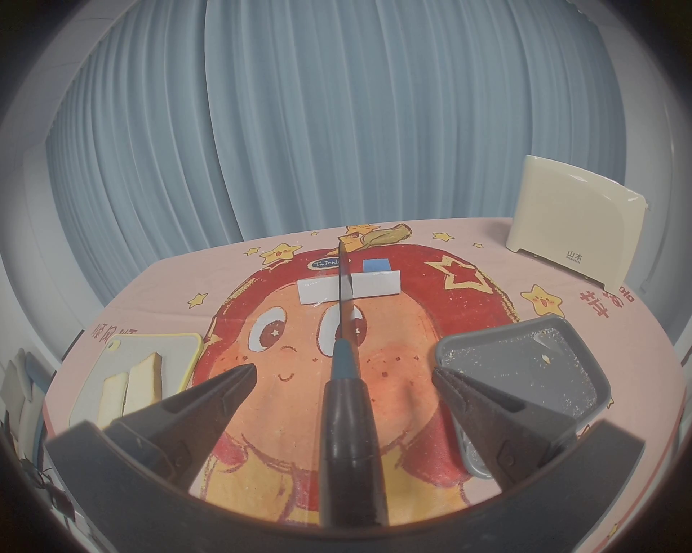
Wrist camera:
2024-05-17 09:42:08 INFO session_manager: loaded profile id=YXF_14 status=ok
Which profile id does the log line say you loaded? YXF_14
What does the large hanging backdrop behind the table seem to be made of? Fabric
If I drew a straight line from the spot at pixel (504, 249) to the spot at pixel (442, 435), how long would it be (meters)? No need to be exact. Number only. 0.31
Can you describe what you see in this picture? A knife points forward between two dark gripper fingers over a table with a cartoon-print cover, with slices of bread on a board to the left, and a grey tray and a cream toaster to the right.
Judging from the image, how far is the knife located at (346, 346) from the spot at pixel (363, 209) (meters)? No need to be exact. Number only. 0.85
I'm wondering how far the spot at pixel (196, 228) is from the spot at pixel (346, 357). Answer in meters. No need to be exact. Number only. 1.24
